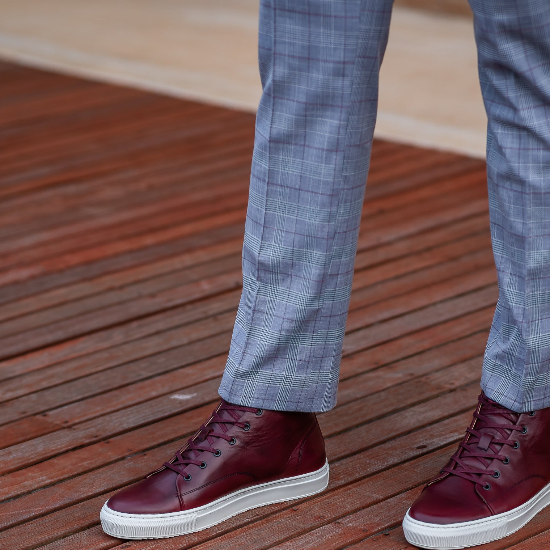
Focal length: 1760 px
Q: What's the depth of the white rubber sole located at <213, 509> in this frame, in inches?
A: 82.5 in.
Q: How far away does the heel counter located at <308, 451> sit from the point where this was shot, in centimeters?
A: 215.6 cm.
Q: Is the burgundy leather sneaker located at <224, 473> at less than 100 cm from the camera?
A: No.
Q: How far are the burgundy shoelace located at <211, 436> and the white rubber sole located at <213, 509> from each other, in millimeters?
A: 87 mm.
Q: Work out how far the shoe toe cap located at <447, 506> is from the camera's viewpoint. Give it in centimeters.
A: 203.8 cm.
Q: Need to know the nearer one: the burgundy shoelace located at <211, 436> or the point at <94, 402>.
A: The burgundy shoelace located at <211, 436>.
